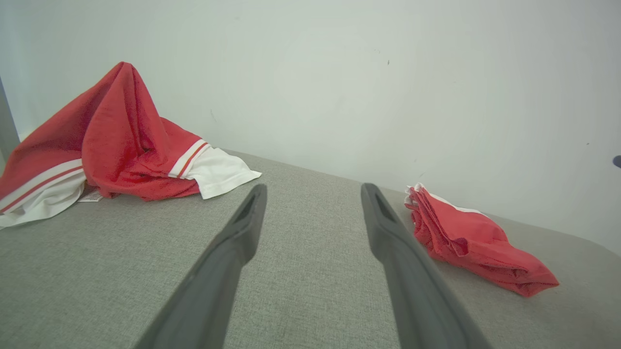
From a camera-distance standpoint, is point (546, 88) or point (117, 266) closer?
point (117, 266)

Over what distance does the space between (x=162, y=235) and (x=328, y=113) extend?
46.7 centimetres

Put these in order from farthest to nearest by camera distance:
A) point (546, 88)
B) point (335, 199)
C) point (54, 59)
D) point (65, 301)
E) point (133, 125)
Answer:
point (54, 59) → point (546, 88) → point (335, 199) → point (133, 125) → point (65, 301)

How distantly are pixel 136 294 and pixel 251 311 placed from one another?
0.332 feet

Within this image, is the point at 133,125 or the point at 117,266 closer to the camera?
the point at 117,266

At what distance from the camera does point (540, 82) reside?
0.522 meters

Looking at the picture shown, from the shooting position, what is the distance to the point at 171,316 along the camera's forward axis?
5.4 cm

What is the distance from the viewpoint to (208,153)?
35.5cm

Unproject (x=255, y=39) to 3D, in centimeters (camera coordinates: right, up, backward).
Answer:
(-12.9, 34.3, -54.3)

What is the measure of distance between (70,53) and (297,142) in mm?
659

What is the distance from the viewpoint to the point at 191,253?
24.1 centimetres

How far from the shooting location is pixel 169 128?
0.334 metres

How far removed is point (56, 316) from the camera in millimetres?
171

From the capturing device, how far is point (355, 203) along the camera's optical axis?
1.285 ft

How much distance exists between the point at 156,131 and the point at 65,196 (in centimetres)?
13.5

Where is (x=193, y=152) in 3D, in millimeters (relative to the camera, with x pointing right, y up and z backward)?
(-174, 49, -348)

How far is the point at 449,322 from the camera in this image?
0.176 feet
